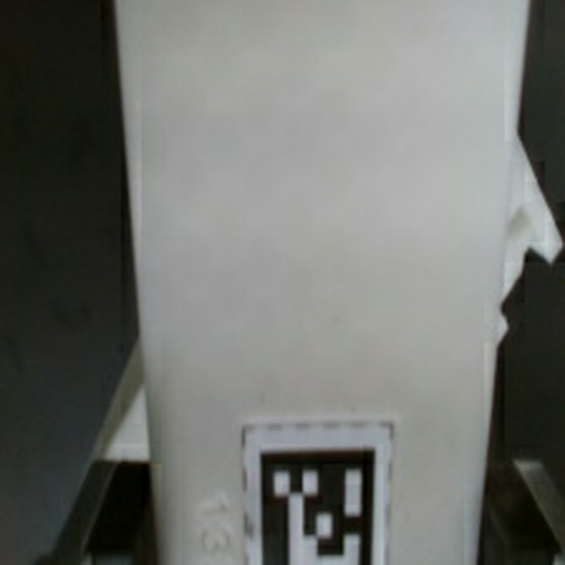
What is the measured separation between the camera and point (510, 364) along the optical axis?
26.8 centimetres

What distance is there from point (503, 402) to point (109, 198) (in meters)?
0.262

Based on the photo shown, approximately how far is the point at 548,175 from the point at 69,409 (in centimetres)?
30.3

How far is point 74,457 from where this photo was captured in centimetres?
24.9

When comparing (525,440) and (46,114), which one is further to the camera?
(525,440)

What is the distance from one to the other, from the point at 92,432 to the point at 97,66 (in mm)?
124

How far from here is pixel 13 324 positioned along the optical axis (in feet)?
0.754

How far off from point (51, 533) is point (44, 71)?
0.534ft

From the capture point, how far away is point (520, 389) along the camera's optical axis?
0.272 meters

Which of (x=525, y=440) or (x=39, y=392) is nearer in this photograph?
(x=39, y=392)

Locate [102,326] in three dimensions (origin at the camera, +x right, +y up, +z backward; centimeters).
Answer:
(-10.8, -1.6, -23.5)

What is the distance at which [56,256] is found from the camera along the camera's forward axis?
0.225 metres

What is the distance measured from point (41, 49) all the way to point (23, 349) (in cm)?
9.8

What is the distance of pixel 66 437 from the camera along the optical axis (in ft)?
0.807

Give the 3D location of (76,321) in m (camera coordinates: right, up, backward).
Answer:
(-0.122, -0.014, -0.233)

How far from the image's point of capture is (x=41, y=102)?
0.209 m

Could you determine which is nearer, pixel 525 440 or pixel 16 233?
pixel 16 233

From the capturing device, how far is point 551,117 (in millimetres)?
237

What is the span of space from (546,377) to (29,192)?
0.327 meters

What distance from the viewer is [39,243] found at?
8.76 inches

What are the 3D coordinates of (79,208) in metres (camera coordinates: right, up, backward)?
(-0.114, 0.022, -0.221)
